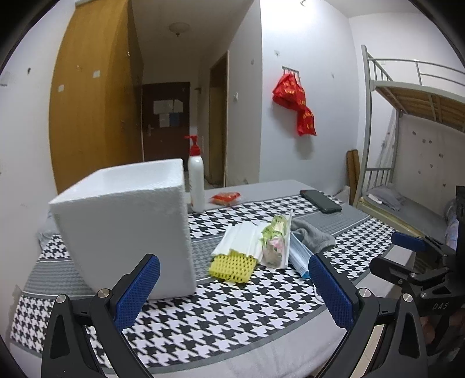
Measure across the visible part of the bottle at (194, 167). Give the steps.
Physical size ≈ 19.8 cm
Edges: (192, 135), (199, 212)
Size in pixels = √((199 - 192)² + (212 - 135)²) = 77 px
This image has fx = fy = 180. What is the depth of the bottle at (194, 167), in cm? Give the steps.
Depth = focal length · physical size / size in pixels = 180 · 19.8 / 77 = 46.3 cm
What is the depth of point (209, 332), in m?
0.17
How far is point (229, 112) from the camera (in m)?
1.94
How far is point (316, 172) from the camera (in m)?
1.82
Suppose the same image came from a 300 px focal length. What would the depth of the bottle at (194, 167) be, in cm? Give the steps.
Depth = focal length · physical size / size in pixels = 300 · 19.8 / 77 = 77.1 cm
